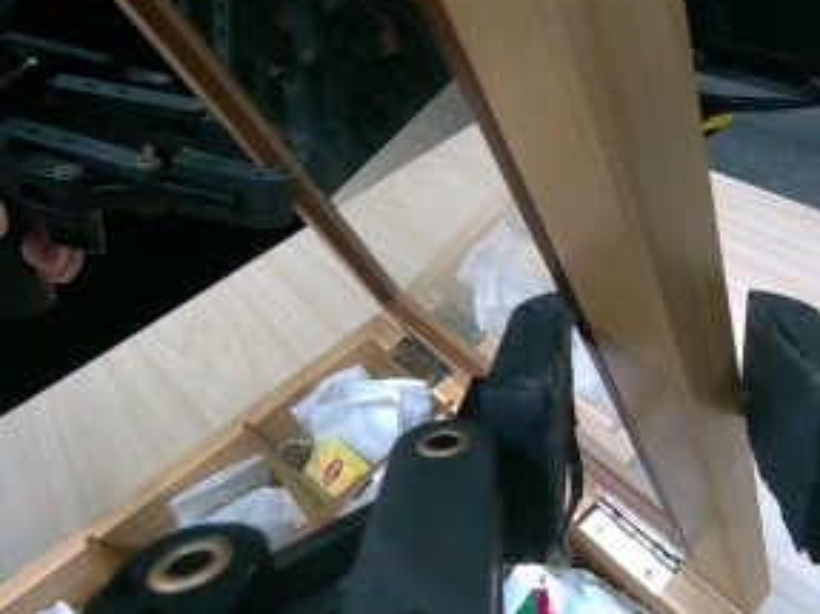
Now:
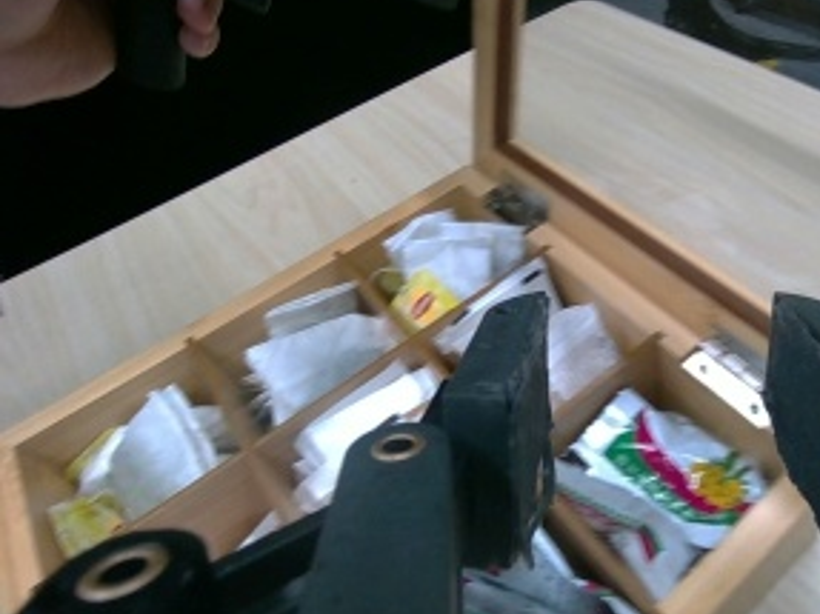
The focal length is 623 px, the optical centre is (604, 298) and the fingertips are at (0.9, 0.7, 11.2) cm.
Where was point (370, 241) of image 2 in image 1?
[278, 408]
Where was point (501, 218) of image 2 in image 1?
[408, 372]
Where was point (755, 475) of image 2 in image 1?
out of view
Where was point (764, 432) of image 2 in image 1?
[659, 598]
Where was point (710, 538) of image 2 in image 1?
out of view
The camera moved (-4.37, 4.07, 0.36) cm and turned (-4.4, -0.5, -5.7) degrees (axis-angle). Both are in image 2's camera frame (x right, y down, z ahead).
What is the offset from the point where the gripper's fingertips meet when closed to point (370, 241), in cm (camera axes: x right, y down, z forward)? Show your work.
In image 1: (278, 408)
Lens distortion: small
With the camera's turn undone = (278, 408) rotated by (4.4, 0.5, 5.7) degrees = (281, 327)
Parallax in x = 281 - 370 = -89 px
Pixels from centre = 281 - 604 = -323 px
Depth = (focal length × move right - pixels from centre × move ahead) / parallax = (623 × (-4.37) - (-323) × 0.36) / (-89) = (-2722.51 - (-116.28)) / (-89) = -2606.23 / (-89) = 29.3 cm
Right of the camera = (x - centre x) × depth / focal length = (370 - 604) × 29.3 / 623 = -11.0 cm
Down from the camera = (y - centre y) × depth / focal length = (241 - 298) × 29.3 / 623 = -2.7 cm
Offset = (right, down, depth) - fingertips = (-11.0, -2.7, 29.3) - (0.9, 0.7, 11.2) = (-11.9, -3.4, 18.1) cm
If I closed now, would that point be between the fingertips? no
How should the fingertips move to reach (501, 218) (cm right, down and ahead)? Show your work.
In image 1: (408, 372)
Lens distortion: small
With the camera's turn undone = (408, 372) rotated by (4.4, 0.5, 5.7) degrees = (411, 304)
Parallax in x = 411 - 501 = -90 px
Pixels from centre = 411 - 604 = -193 px
Depth = (focal length × move right - pixels from centre × move ahead) / parallax = (623 × (-4.37) - (-193) × 0.36) / (-90) = (-2722.51 - (-69.48)) / (-90) = -2653.03 / (-90) = 29.5 cm
Right of the camera = (x - centre x) × depth / focal length = (501 - 604) × 29.5 / 623 = -4.9 cm
Down from the camera = (y - centre y) × depth / focal length = (218 - 298) × 29.5 / 623 = -3.8 cm
Offset = (right, down, depth) - fingertips = (-4.9, -3.8, 29.5) - (0.9, 0.7, 11.2) = (-5.8, -4.5, 18.3) cm
If I closed now, would that point be between the fingertips? no
